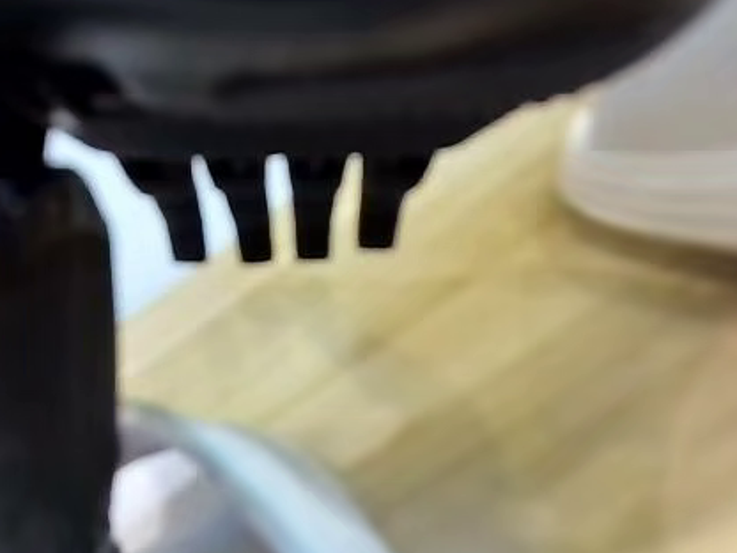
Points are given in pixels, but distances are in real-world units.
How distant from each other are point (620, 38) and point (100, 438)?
0.086 meters

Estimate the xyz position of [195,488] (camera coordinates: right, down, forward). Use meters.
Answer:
(-0.055, 0.067, 0.166)

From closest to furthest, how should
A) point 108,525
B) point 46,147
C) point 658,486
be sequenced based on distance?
point 46,147, point 108,525, point 658,486

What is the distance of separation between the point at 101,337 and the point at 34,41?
0.046m

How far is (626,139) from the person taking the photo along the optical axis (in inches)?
5.70

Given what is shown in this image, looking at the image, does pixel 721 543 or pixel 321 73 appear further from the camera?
pixel 721 543

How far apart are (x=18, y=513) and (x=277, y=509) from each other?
0.175 ft

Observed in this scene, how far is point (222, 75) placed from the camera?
0.052 m

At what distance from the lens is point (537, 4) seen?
0.051 meters

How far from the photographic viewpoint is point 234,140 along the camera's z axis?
6.9cm

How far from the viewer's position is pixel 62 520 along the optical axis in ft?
0.238

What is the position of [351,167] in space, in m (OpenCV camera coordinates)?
(-0.008, -0.048, 0.234)

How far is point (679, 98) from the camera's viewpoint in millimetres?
127

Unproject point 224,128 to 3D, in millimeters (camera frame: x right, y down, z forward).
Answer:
(-18, -19, 65)

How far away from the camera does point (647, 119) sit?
0.137m

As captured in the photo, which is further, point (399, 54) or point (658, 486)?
point (658, 486)

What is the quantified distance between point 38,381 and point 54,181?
0.084 feet

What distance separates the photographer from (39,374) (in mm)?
63

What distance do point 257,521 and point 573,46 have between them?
0.105m

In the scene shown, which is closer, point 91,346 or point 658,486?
point 91,346

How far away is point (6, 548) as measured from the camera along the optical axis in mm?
65

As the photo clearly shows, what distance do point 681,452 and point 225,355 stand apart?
0.187 metres

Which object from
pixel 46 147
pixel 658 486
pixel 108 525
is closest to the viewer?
pixel 46 147
